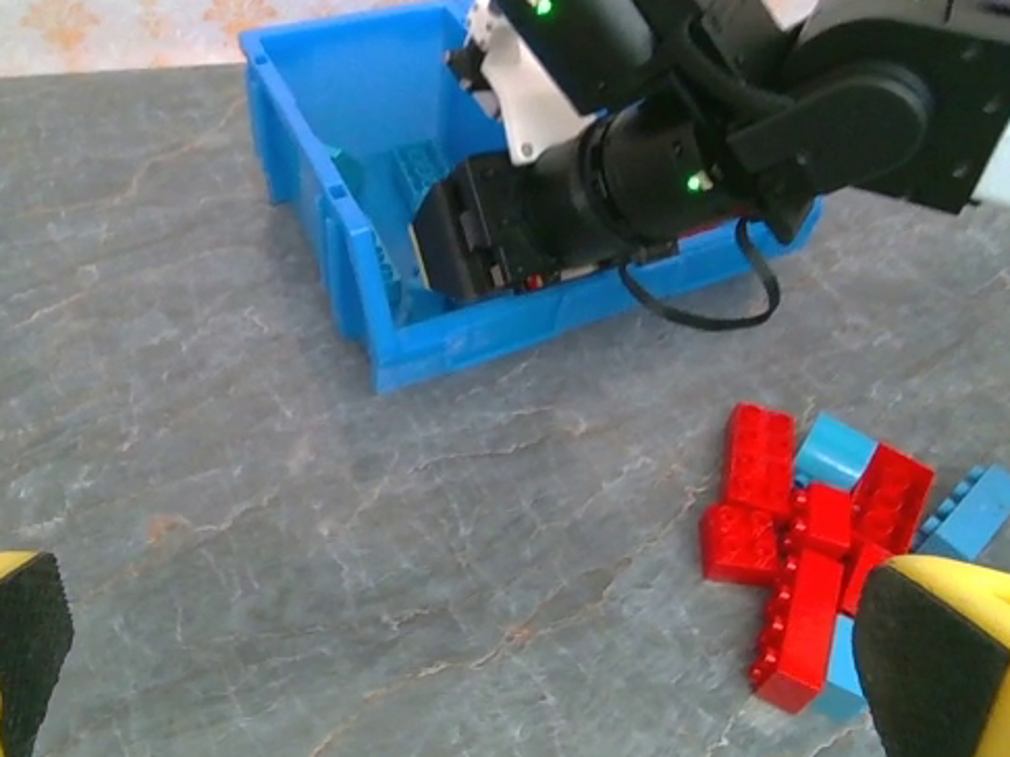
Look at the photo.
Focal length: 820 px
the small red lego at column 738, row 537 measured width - 3.5 cm
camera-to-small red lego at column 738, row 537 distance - 39.8 cm
